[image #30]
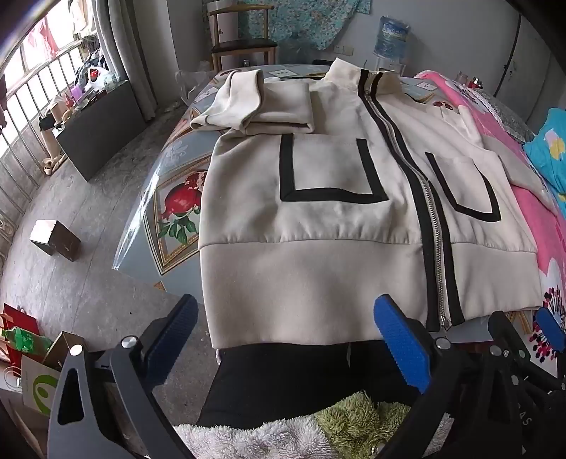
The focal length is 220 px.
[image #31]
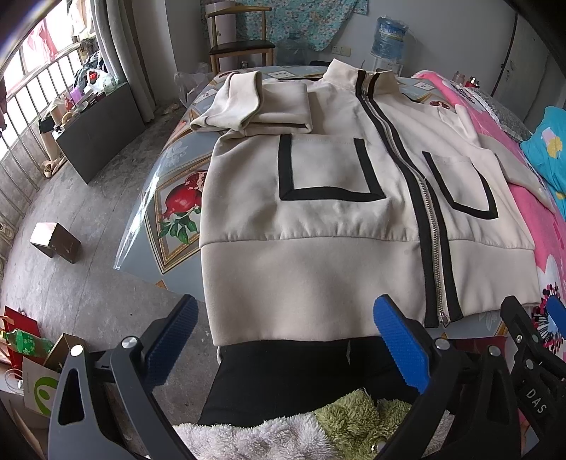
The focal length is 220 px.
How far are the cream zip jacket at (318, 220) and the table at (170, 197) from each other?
About 17.5 cm apart.
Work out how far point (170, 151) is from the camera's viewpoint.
Roughly 27.9 cm from the viewpoint.
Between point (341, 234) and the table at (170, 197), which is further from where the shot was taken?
The table at (170, 197) is more distant.
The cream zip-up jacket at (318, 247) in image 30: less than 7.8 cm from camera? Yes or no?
no
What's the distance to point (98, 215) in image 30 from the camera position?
Approximately 81.5 cm.
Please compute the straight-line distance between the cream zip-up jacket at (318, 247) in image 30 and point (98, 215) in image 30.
116.4 cm
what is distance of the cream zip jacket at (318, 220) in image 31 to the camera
Depth: 20.5 cm.
